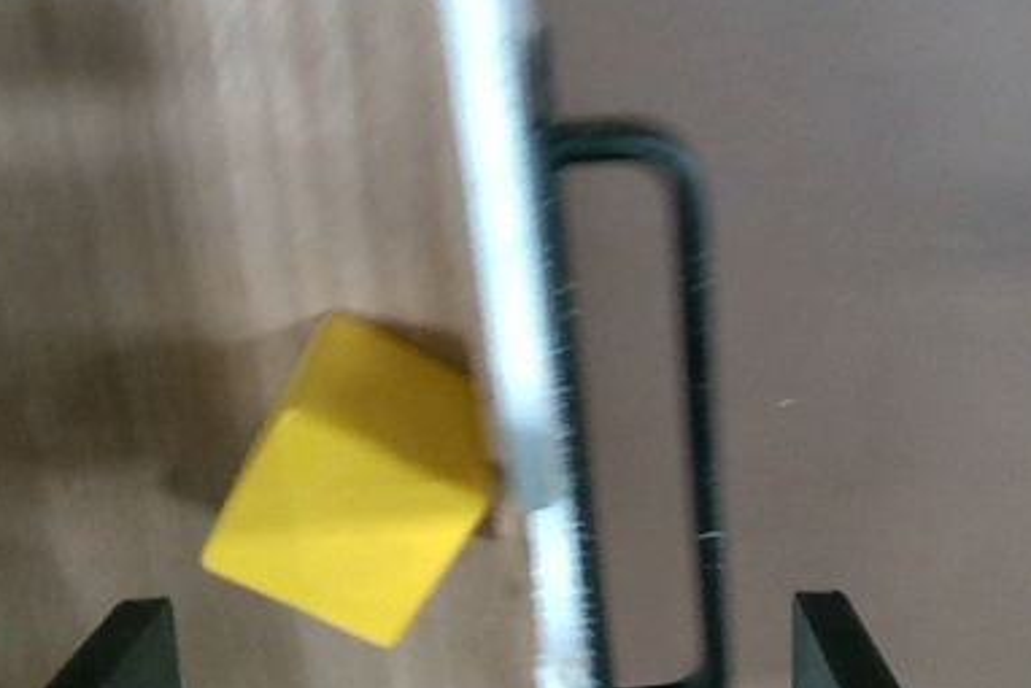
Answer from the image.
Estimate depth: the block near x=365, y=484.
It's 21.6 centimetres away.
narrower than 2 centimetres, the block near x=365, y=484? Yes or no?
No.
